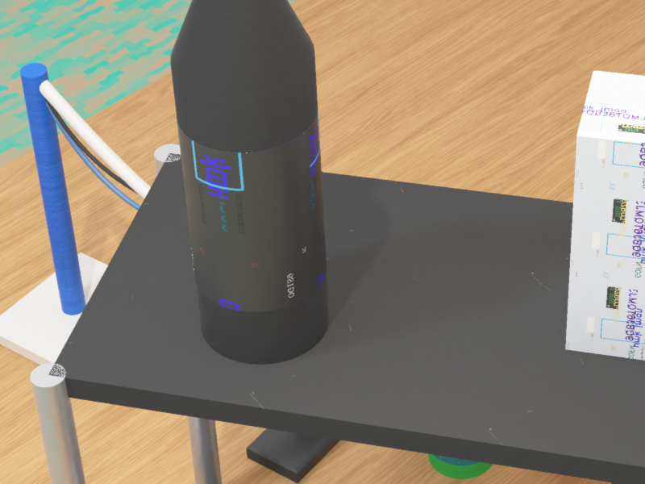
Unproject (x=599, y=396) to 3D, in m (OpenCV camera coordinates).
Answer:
(0.154, 0.086, 1.016)

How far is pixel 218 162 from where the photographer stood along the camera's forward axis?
3.156 feet

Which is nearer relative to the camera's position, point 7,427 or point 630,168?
point 630,168

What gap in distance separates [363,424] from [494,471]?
44.9cm

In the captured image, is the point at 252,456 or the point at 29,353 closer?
the point at 252,456

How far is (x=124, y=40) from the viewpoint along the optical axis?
3.605 m

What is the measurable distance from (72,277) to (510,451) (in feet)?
2.135

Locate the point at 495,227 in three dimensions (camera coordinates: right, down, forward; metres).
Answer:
(0.107, -0.009, 1.136)

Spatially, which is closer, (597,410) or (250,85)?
(250,85)

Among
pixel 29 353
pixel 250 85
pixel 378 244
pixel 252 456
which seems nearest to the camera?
pixel 250 85

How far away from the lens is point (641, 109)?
38.05 inches

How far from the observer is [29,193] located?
1.744 meters

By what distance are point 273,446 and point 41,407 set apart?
0.416 meters

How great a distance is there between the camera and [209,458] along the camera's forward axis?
4.527 ft

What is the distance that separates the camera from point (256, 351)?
1.042 metres

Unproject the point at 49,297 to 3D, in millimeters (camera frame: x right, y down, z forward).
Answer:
(-238, 48, 1600)

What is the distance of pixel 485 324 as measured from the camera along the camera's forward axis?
3.499ft

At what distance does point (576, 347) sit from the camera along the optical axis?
41.06 inches

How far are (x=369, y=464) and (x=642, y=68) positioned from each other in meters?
0.617

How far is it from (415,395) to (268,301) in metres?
0.098

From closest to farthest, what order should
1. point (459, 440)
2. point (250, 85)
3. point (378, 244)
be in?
point (250, 85) < point (459, 440) < point (378, 244)

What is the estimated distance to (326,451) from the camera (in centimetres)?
145.2

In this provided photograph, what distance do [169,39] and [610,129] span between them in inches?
106.54
